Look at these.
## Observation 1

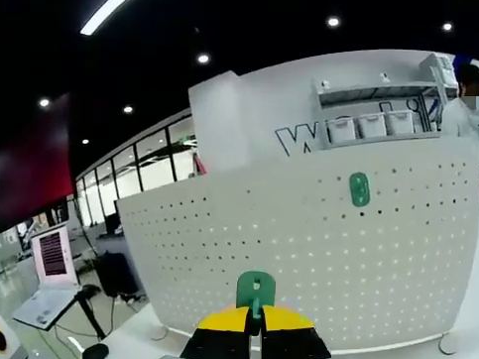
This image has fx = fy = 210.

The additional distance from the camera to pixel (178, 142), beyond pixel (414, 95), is 81.9 inches.
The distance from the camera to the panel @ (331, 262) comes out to 10.4 inches.
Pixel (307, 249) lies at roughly 10.9 inches from the camera.
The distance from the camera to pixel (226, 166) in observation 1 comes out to 108.2 inches.
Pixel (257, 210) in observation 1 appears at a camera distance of 11.9 inches.
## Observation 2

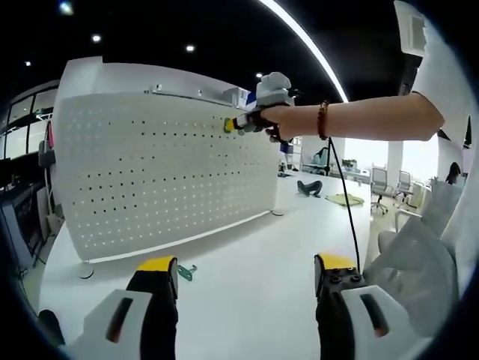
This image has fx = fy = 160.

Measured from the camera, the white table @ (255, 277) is 11.4 inches away.
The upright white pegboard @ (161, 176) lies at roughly 12.9 inches from the camera.
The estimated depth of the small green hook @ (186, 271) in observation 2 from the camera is 10.4 inches.
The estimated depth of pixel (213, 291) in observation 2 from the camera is 9.6 inches.
